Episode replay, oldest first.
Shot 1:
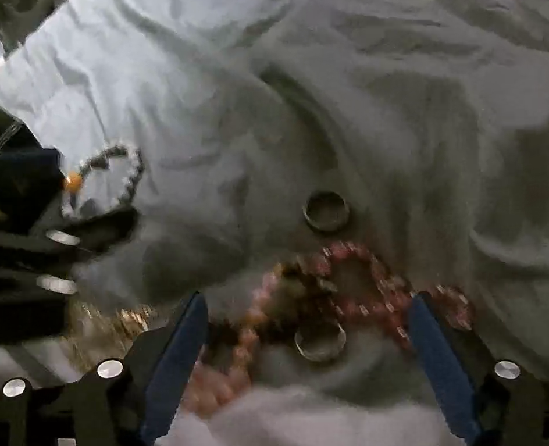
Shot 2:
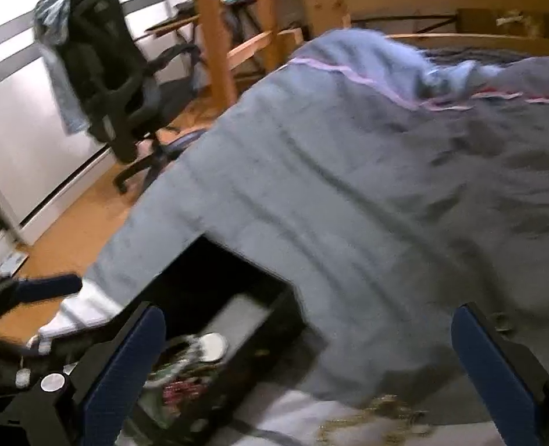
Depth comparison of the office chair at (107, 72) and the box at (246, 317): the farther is the office chair.
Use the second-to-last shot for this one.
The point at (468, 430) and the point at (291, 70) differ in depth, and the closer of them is the point at (468, 430).
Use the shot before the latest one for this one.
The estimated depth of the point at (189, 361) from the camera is 10 centimeters.
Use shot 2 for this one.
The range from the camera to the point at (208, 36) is 69 centimeters.
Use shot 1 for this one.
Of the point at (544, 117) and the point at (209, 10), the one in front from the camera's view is the point at (544, 117).
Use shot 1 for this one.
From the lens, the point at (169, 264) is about 17 centimeters away.
